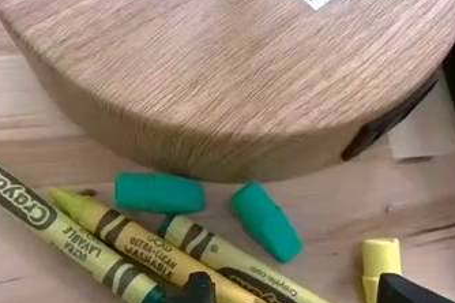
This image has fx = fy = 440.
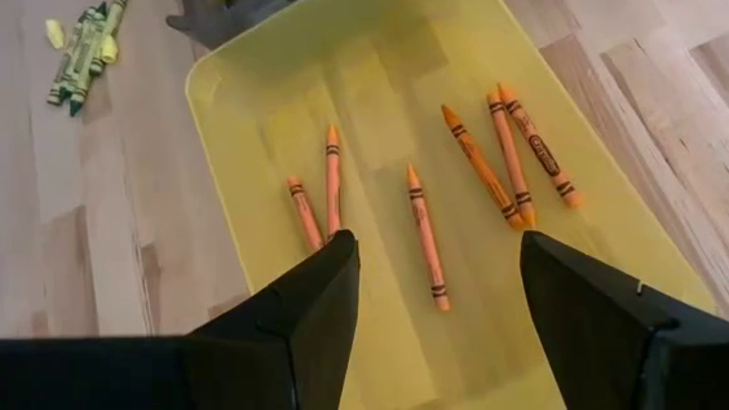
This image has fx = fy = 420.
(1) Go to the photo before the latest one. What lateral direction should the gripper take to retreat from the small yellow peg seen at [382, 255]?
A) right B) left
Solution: B
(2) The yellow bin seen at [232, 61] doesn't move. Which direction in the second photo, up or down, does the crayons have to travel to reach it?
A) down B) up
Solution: B
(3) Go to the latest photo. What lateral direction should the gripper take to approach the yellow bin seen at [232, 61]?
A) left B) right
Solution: A
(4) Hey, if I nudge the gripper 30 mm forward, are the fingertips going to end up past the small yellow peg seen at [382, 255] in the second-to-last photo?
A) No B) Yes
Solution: B
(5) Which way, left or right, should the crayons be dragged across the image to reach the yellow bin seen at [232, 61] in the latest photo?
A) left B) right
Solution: A
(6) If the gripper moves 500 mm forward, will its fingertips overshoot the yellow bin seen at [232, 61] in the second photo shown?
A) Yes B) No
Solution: A
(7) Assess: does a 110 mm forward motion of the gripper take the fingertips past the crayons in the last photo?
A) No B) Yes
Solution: A
